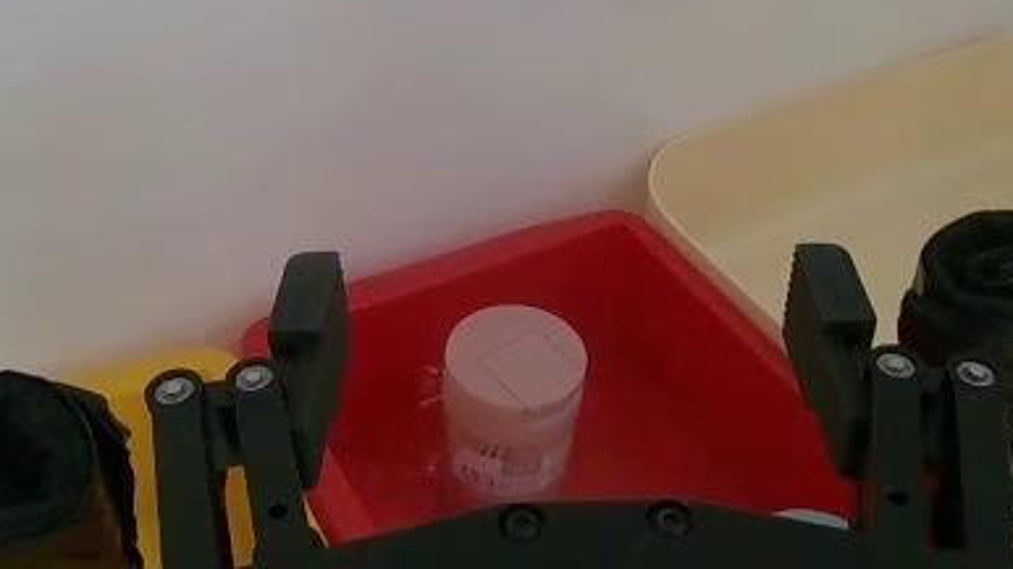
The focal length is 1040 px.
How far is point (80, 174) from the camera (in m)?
0.325
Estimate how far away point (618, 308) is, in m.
0.480
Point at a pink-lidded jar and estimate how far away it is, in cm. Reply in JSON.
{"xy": [515, 373], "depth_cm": 36.7}
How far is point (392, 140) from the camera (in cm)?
39.4
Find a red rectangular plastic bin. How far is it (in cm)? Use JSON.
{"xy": [694, 412], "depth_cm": 44.8}
